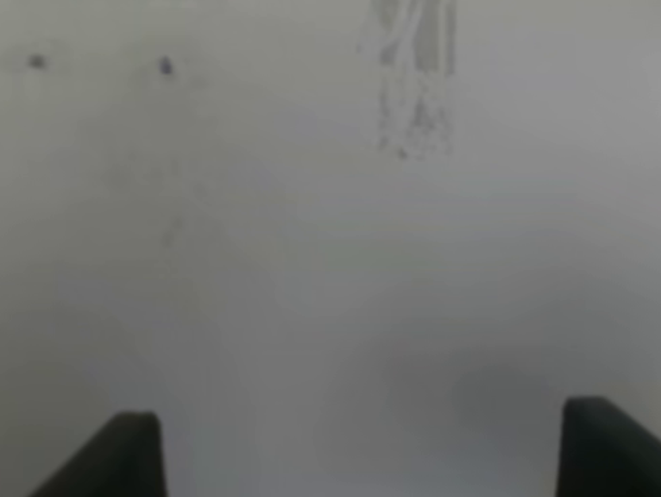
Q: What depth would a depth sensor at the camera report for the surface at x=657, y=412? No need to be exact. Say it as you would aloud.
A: three hundred eighty-three millimetres
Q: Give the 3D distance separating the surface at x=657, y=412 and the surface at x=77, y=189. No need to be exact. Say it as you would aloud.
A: two hundred ninety-seven millimetres
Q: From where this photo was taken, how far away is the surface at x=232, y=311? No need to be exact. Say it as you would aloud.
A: three hundred ninety-one millimetres
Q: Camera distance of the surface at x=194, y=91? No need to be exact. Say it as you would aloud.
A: four hundred thirty-seven millimetres
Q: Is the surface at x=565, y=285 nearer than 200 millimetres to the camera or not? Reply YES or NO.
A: NO
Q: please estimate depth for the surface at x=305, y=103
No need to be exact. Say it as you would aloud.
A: four hundred thirty-seven millimetres
